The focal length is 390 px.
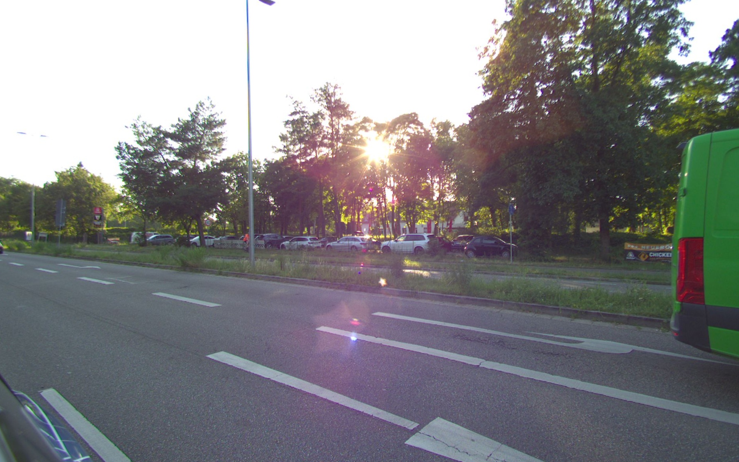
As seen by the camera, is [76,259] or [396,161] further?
[396,161]

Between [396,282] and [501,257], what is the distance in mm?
17769

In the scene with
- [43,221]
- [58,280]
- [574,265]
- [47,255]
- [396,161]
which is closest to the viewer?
[58,280]

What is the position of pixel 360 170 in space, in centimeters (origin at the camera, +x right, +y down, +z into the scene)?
(-103, -656, 4417)

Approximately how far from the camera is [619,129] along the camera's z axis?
19004 millimetres

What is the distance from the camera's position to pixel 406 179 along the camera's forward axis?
4415 centimetres

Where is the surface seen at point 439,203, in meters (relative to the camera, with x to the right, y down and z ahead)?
(9.40, -3.59, 53.28)

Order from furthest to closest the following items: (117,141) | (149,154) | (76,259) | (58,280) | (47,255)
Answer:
(149,154)
(117,141)
(47,255)
(76,259)
(58,280)

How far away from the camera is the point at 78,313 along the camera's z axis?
291 inches

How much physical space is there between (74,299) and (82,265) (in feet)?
42.9

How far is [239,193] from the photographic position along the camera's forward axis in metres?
65.6

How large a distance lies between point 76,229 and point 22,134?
3681 centimetres

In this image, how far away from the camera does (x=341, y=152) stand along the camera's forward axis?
151ft

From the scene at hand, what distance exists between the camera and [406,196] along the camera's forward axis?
4207 cm

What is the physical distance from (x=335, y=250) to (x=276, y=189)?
24874 millimetres

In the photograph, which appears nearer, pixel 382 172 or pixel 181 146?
pixel 181 146

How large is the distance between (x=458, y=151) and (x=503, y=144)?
22.1 metres

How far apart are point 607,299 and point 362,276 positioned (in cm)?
541

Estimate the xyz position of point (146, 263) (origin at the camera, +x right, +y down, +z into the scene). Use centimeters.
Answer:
(-1033, 148, 1805)

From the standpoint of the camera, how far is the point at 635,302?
6.91 metres

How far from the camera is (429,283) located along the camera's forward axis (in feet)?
31.0

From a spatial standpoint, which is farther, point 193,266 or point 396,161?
point 396,161

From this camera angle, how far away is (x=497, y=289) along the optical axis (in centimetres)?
842
